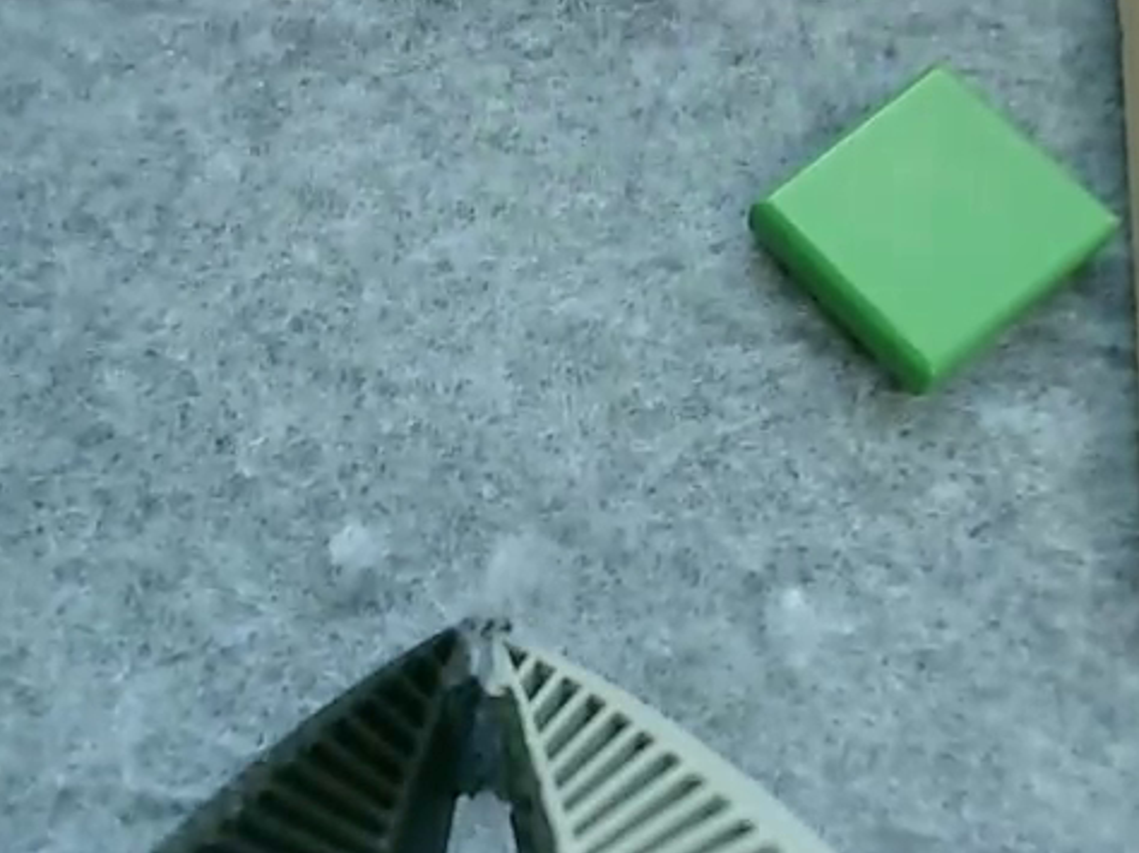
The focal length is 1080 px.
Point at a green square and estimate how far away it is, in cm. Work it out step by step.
Pixel: (935, 227)
Endpoints: (836, 316), (1020, 133)
Apparent size = sqrt((1020 - 836)^2 + (316 - 133)^2) = 260 px
Physical size: about 3.5 cm
Depth = focal length * physical size / apparent size = 1080 * 3.5 / 260 = 14.5 cm
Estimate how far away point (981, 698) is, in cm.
14.1
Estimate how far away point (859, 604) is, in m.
0.145
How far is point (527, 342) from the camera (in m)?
0.158
